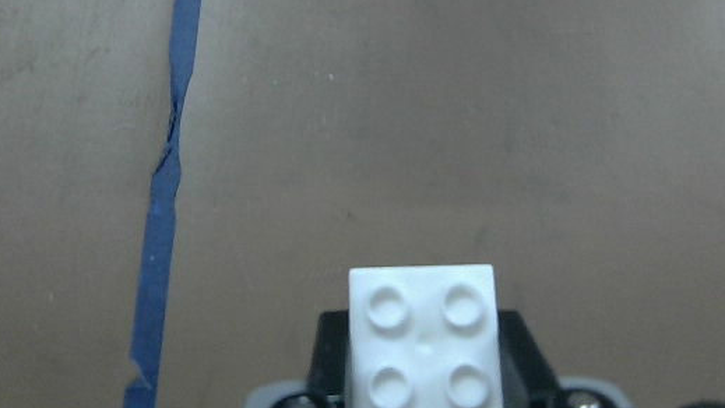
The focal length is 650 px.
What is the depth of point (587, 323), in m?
0.234
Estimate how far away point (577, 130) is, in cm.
25.6
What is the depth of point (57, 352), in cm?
21.1
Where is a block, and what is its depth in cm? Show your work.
Position in the image: (423, 320)
Endpoints: (351, 347), (497, 343)
Size in pixels = sqrt((497 - 351)**2 + (347 - 343)**2) = 146 px
Physical size ~ 3.1 cm
Distance = focal length * physical size / size in pixels = 650 * 3.1 / 146 = 13.8 cm
